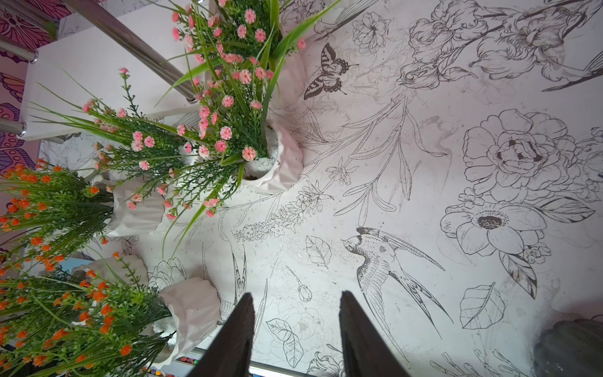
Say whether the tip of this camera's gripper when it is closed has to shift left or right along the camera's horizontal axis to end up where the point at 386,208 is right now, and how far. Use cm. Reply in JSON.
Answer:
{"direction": "right", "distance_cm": 12.2}

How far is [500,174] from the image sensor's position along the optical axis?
0.252m

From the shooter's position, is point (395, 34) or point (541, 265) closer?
point (541, 265)

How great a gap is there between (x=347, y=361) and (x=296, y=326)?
0.257m

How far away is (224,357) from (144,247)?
44.1 centimetres

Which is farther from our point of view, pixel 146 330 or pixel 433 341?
pixel 146 330

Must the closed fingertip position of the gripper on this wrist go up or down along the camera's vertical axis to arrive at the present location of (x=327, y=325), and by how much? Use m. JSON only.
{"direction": "down", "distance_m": 0.129}

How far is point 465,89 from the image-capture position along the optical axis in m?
0.274

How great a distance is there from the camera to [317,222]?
31.1cm

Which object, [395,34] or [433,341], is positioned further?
[395,34]

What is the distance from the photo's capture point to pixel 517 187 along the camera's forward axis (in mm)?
246

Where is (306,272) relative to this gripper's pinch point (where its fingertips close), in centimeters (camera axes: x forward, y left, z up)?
(21.3, -1.4, -6.8)

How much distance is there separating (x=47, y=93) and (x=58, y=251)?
1.361 feet

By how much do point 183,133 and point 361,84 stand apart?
252mm

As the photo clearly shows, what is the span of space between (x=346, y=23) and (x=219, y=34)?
0.222m

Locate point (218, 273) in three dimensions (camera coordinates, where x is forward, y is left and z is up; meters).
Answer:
(0.352, 0.129, -0.137)

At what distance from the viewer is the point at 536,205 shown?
0.785 feet

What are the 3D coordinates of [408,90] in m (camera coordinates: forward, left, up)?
(0.295, -0.157, 0.122)

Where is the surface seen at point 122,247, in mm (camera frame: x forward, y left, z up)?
(424, 348, -116)

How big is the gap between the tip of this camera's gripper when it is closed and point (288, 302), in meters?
0.242

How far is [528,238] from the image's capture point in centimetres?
23.8

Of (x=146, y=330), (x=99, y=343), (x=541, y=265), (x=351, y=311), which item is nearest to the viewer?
(x=351, y=311)

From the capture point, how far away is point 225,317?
13.35 inches

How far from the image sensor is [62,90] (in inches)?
17.38

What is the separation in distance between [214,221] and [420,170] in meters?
0.324

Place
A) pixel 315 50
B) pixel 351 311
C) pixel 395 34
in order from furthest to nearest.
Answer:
pixel 315 50, pixel 395 34, pixel 351 311

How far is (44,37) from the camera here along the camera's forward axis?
2.013ft
